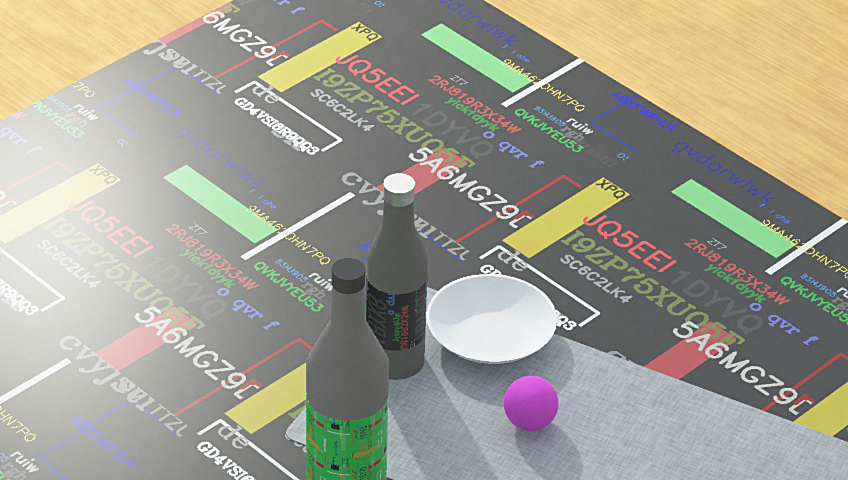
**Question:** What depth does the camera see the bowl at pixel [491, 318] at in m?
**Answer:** 2.88m

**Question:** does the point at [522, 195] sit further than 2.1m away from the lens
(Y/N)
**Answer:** Y

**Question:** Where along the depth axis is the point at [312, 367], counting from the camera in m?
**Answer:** 2.54m

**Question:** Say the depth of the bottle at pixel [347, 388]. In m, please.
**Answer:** 2.53m

